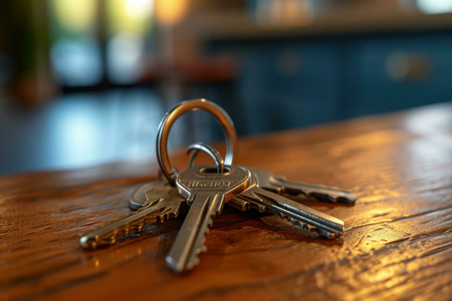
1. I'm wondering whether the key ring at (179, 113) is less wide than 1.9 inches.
Yes.
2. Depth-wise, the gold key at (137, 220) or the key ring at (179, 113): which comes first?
It looks like the gold key is nearer.
